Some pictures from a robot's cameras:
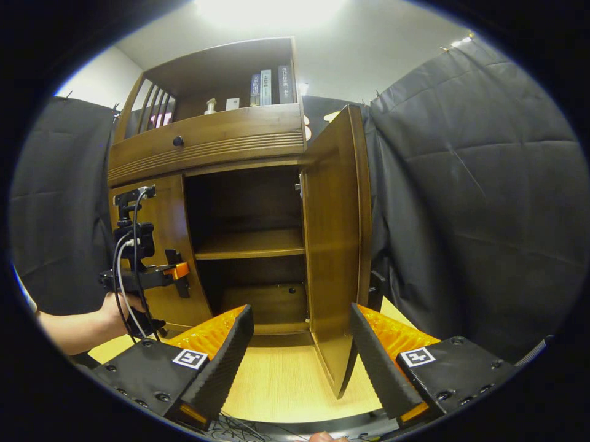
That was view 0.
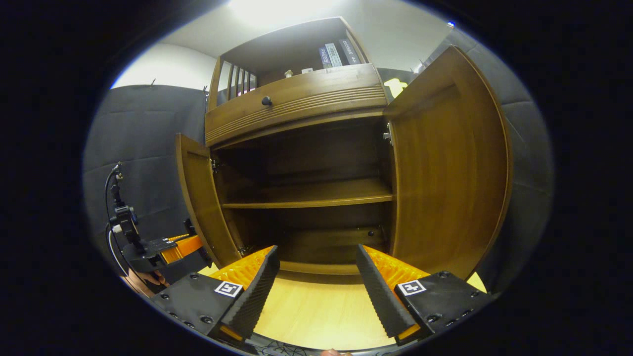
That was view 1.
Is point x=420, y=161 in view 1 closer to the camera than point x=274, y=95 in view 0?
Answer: yes
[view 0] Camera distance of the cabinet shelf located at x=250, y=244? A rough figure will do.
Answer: 21 inches
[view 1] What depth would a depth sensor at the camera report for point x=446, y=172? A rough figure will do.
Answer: 5 inches
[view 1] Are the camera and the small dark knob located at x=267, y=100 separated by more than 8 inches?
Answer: yes
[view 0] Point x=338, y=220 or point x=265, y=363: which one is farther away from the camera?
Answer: point x=265, y=363
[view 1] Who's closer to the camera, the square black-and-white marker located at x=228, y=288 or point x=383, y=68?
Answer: the square black-and-white marker located at x=228, y=288
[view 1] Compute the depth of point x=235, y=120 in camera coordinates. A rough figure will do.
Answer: 17 inches
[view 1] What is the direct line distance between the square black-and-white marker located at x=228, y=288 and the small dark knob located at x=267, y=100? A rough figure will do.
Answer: 18 inches
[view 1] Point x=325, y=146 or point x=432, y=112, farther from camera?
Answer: point x=325, y=146
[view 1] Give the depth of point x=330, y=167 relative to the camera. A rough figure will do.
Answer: 31 inches
